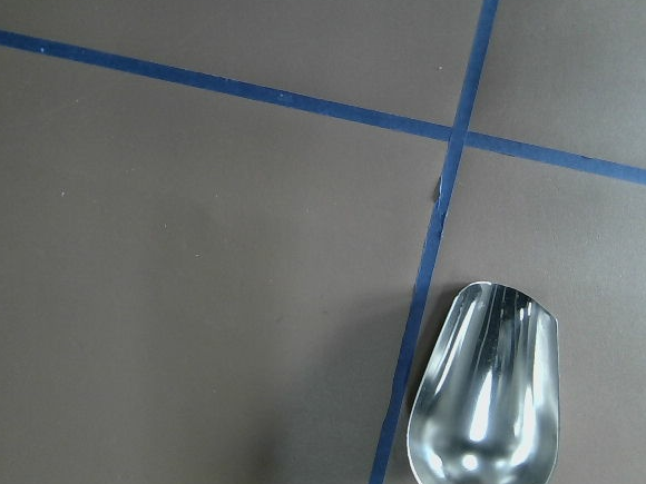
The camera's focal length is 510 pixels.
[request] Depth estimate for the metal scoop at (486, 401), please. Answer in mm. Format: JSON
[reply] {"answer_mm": 342}
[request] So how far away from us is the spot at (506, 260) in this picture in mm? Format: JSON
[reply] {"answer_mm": 358}
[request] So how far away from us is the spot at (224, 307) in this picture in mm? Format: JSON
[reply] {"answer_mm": 365}
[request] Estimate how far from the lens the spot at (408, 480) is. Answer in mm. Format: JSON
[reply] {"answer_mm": 372}
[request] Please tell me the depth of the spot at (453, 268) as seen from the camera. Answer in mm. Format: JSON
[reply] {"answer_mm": 359}
